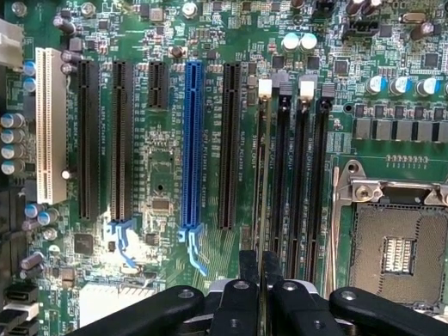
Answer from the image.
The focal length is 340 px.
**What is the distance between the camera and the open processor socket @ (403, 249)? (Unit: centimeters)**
around 18.2 cm

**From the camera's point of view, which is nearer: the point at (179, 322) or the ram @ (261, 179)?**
the point at (179, 322)

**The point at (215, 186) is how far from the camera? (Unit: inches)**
around 7.5 in

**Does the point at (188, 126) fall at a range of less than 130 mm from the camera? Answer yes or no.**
no

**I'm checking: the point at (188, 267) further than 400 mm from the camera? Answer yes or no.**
no

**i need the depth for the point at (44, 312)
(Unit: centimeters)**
around 21.2 cm

